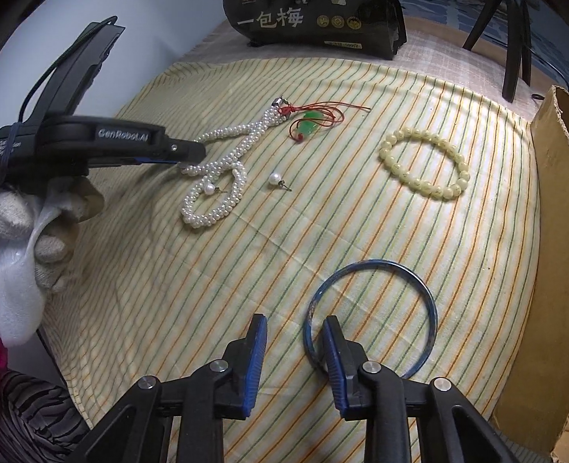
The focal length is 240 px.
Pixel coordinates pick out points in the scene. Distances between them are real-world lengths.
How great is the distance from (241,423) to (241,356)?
0.073 metres

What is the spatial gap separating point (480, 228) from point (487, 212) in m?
0.015

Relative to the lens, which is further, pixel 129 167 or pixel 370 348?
pixel 129 167

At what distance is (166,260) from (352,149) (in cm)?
15.8

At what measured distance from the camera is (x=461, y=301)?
100 mm

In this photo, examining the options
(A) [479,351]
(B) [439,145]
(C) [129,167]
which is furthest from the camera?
(C) [129,167]

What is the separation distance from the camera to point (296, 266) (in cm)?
13.6

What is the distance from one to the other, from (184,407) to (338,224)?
11.9 cm

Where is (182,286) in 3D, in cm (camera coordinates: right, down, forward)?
(-7.1, 3.7, 15.4)

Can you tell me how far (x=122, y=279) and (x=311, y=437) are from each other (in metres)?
0.195

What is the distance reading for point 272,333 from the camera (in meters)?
0.125

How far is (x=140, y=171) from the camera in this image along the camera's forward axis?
0.727 feet

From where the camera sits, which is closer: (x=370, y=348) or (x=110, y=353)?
(x=370, y=348)

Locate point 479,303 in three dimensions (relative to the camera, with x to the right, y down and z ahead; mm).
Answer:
(107, 36, 95)

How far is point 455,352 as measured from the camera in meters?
0.090

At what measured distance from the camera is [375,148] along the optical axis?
0.154 metres

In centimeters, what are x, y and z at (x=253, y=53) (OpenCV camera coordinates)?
(-4.6, -25.5, 27.2)

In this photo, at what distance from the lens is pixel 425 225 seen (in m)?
0.122

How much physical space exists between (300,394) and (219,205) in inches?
5.29

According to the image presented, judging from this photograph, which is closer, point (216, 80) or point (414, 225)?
point (414, 225)

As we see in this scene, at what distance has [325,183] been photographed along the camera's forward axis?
6.00 inches

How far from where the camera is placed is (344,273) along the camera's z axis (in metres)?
0.125

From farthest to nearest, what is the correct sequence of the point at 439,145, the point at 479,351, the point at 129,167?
the point at 129,167
the point at 439,145
the point at 479,351
